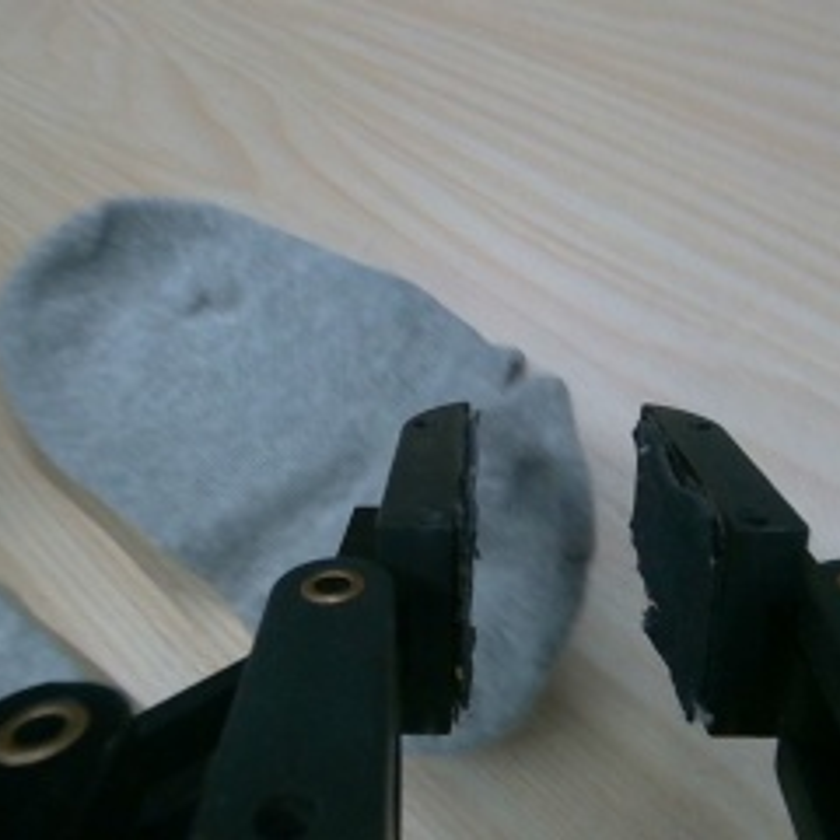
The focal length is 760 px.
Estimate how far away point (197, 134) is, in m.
0.22
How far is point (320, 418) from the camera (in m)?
0.17
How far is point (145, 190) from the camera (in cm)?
21.1
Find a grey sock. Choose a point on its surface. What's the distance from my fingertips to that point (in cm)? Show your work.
Where the fingertips would meet: at (549, 464), depth ≈ 11.2 cm
Grey sock: at (218, 358), depth ≈ 17.6 cm
Ahead = object depth - fingertip depth = 17.6 - 11.2 = 6.4 cm
Right of the fingertips ≈ -7.1 cm
Down from the fingertips ≈ -2.1 cm
Total distance = √(ahead² + right² + down²) = √(6.4² + (-7.1)² + (-2.1)²) = 9.8 cm
